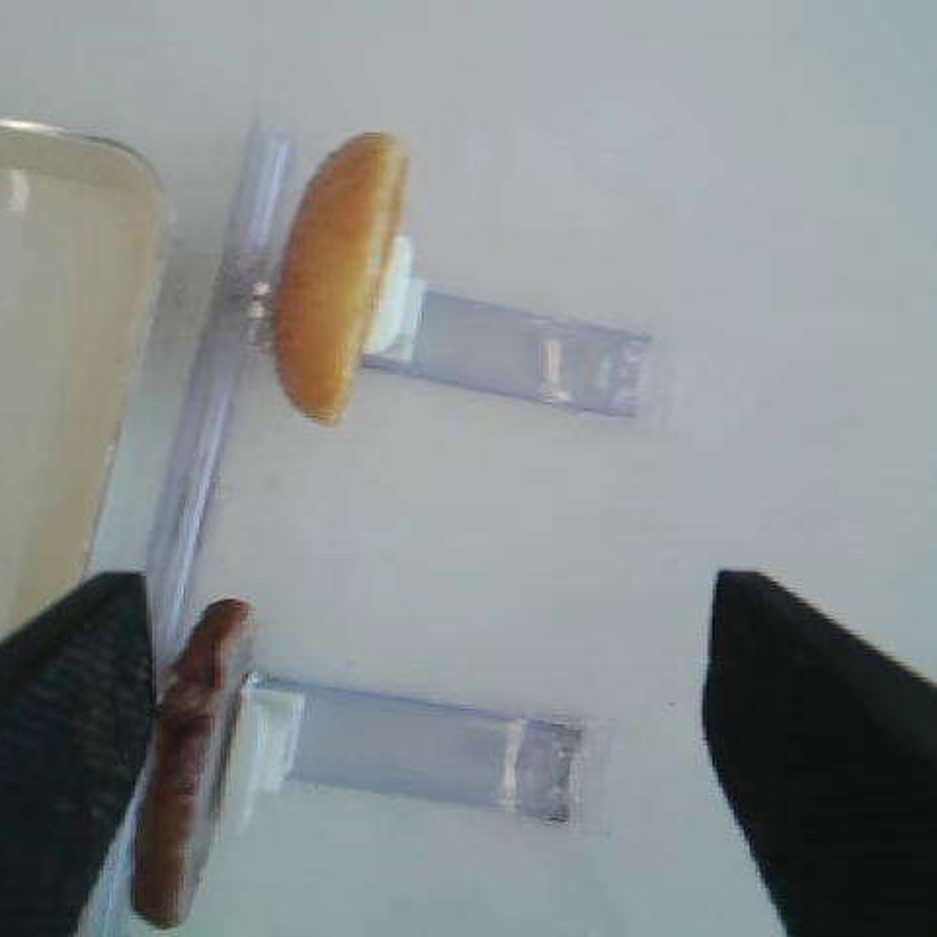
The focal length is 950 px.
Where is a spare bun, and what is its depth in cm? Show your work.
Position in the image: (332, 272)
Endpoints: (299, 411), (369, 133)
Apparent span = √((369 − 299)² + (411 − 133)²) = 287 px
Actual span ≈ 8.6 cm
Depth = focal length × actual span / apparent span = 950 × 8.6 / 287 = 28.5 cm
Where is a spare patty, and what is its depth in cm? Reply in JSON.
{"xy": [188, 781], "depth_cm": 25.0}
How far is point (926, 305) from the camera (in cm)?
37.4
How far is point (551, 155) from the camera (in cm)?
36.9
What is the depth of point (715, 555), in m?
0.362
